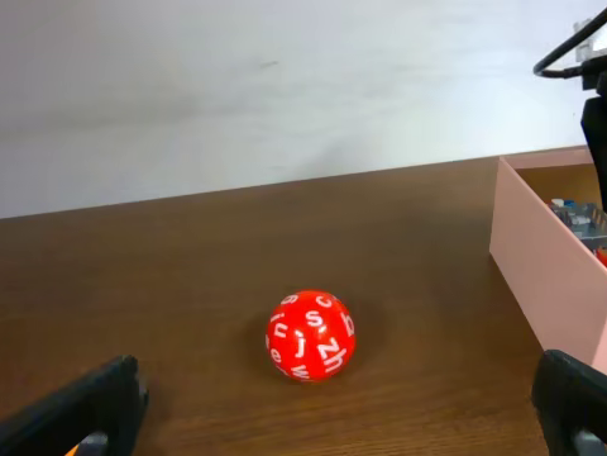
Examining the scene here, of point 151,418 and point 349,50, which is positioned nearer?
point 151,418

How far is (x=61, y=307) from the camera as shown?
1.438 feet

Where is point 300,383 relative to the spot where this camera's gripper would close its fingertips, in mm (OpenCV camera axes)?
(-10, 80, 209)

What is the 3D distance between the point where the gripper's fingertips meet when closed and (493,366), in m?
0.241

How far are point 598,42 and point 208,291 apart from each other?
40.0 centimetres

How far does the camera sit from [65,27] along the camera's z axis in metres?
0.537

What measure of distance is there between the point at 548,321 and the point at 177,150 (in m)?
0.521

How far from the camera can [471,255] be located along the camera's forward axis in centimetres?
40.7

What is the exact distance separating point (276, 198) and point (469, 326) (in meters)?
0.344

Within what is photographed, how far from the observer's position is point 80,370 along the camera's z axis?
13.94 inches

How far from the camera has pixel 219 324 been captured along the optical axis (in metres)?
0.376

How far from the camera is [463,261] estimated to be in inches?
15.79

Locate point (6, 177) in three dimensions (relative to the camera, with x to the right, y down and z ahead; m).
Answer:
(-0.428, -0.072, 0.635)

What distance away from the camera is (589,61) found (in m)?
0.293

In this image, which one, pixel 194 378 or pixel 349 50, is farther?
pixel 349 50

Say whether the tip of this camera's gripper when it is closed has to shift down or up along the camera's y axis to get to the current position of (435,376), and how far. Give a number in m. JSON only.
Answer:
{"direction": "down", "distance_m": 0.074}

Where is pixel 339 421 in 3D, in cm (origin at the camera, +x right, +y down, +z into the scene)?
(2.4, 12.9, 27.2)

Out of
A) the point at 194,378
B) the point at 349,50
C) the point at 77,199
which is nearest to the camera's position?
the point at 194,378

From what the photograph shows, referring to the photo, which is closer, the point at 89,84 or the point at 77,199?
the point at 89,84

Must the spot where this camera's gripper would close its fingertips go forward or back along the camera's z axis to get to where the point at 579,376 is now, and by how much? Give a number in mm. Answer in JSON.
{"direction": "back", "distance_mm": 21}

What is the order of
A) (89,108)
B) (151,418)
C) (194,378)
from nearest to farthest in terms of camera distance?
(151,418)
(194,378)
(89,108)

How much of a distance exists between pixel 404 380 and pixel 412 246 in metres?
0.178

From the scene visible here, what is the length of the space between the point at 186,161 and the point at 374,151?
280mm

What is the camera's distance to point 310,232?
1.621 ft

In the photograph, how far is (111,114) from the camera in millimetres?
590

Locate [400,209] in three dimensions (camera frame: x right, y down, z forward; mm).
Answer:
(123, -23, 512)

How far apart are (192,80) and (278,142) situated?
0.460 feet
